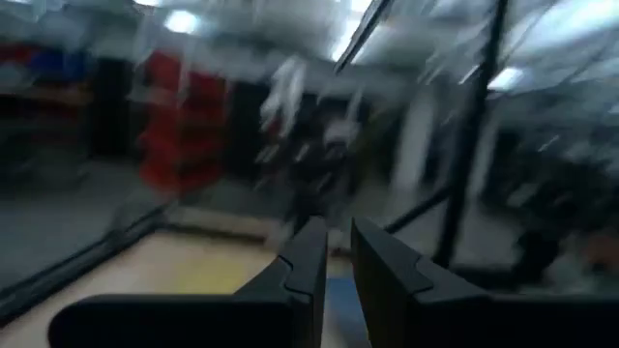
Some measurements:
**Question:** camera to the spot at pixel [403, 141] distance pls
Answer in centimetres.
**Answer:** 403.4 centimetres.

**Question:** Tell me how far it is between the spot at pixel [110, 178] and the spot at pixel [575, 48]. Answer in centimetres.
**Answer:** About 553.0 centimetres.

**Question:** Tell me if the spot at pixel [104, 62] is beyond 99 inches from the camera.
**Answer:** Yes

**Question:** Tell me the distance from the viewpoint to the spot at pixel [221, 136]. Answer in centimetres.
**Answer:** Looks like 398.3 centimetres.

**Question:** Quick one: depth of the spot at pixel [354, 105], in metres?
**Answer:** Estimated at 4.028 metres.

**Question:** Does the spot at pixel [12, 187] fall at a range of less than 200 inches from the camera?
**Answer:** Yes

